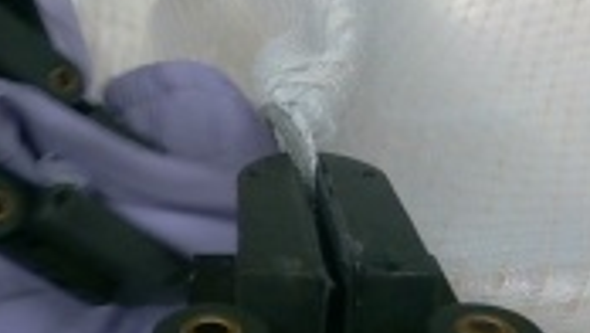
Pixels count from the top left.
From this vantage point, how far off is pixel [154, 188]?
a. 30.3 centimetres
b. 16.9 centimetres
b
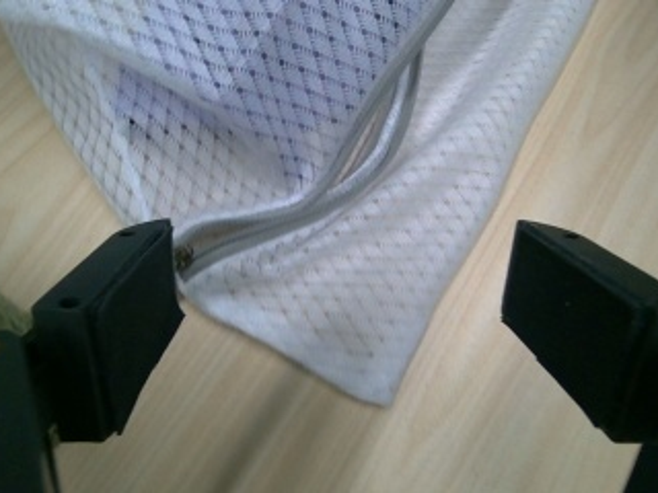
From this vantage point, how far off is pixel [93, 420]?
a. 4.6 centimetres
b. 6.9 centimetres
b
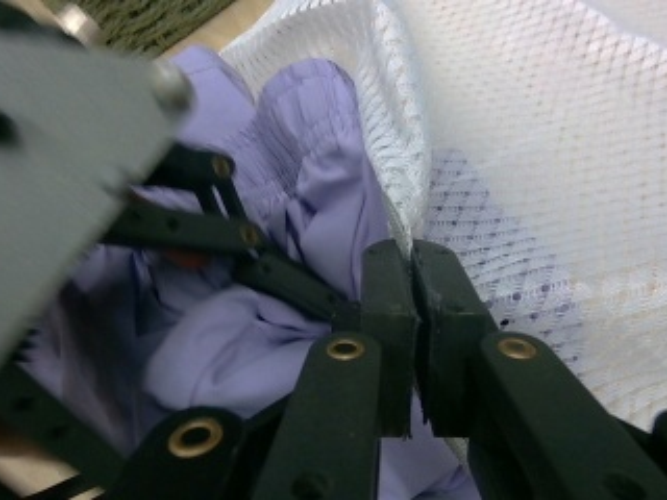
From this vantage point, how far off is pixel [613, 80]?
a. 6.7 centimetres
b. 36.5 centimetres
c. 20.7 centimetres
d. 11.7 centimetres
c
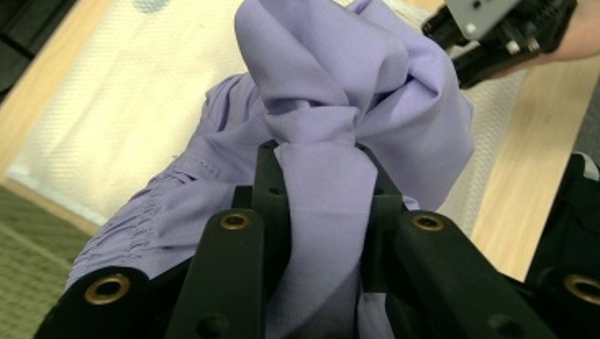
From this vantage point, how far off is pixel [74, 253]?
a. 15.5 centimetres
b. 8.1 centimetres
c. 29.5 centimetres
c
